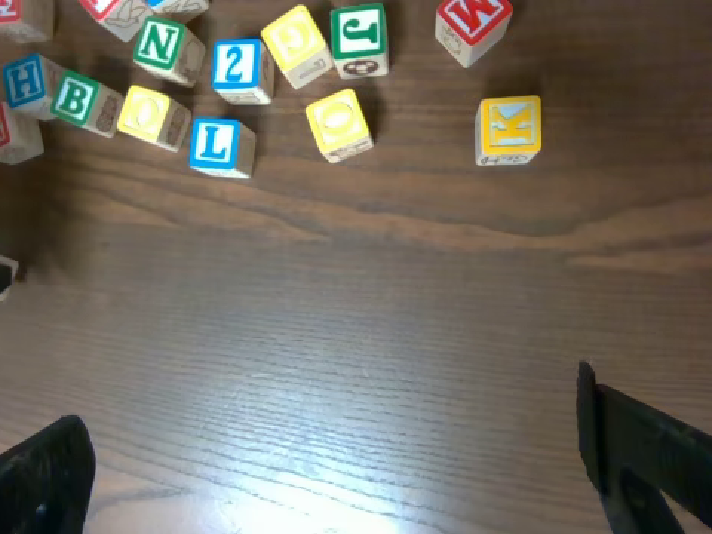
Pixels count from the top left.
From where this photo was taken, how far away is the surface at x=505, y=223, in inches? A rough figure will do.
approx. 11 inches
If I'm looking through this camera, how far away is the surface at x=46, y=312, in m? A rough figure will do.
approx. 0.33 metres
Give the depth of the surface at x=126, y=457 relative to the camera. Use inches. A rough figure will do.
approx. 13 inches
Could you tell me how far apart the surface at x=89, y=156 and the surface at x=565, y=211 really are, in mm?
approx. 314 millimetres
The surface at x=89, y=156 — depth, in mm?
approx. 325 millimetres
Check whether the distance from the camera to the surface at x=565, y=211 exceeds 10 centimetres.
yes
